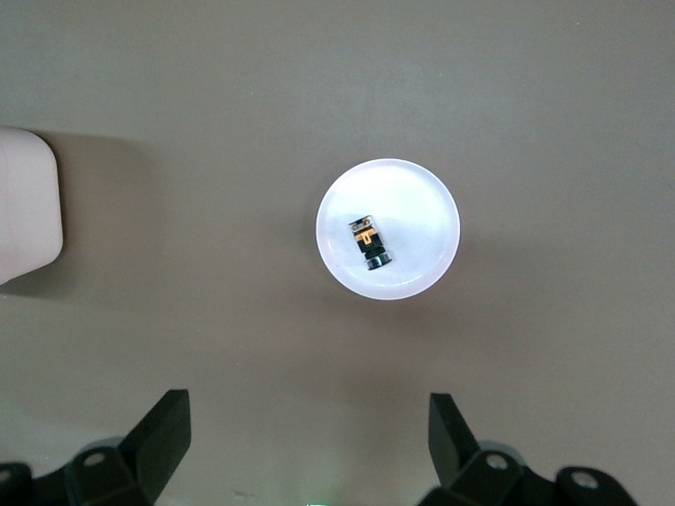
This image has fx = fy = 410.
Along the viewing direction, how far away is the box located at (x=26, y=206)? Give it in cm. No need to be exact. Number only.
52
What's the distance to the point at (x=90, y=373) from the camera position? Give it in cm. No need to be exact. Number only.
65
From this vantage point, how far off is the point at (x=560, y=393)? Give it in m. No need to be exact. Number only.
0.56
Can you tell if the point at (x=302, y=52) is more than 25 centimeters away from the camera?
yes
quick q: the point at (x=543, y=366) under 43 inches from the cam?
yes
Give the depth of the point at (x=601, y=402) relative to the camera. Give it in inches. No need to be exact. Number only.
22
